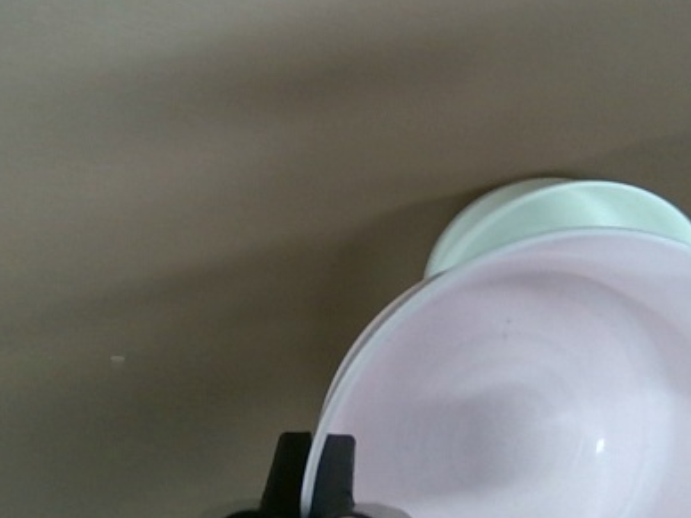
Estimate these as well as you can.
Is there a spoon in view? No, there isn't.
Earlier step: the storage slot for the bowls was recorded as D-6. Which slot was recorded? D-6
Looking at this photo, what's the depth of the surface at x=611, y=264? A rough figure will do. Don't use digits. one hundred sixty-six millimetres
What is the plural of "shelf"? Shelves
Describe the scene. A black gripper holds the rim of a pale pink bowl at the lower right. A pale green bowl is partly hidden behind it. The surface around them is plain brown, with soft shadows.
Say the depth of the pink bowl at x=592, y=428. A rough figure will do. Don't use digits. one hundred ninety-two millimetres
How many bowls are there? Two
